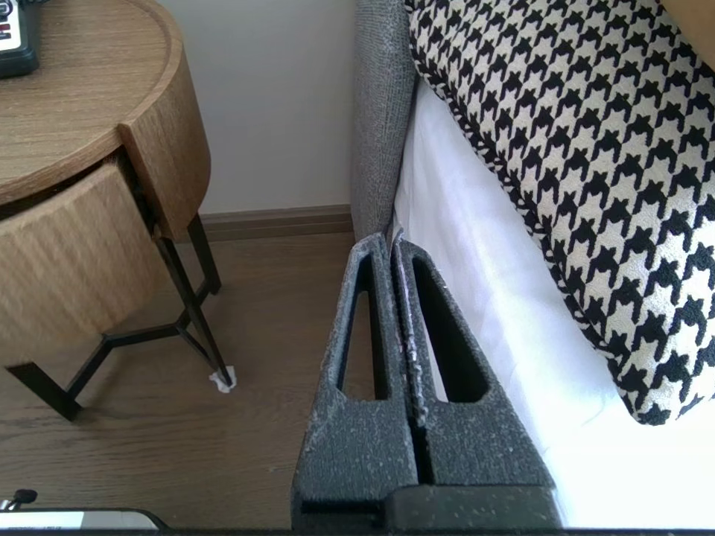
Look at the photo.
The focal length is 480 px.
Input: Would the point at (602, 298) be farther from the viewpoint than the bed at (498, 313)?
Output: nope
Input: Tell which is farther away: the point at (500, 30) or the point at (167, 131).
Output: the point at (167, 131)
Input: Please tell me the depth of the point at (613, 273) as seen from the camera.
Output: ~183mm
Input: Tell me the distance from the viewpoint to the point at (386, 196).
Output: ~538mm
Input: Tell me the distance between the point at (500, 30) and the bed at (498, 313).
Output: ~154mm
Input: What's the straight distance from the point at (509, 262) over to the point at (167, 131)?
Output: ~303mm
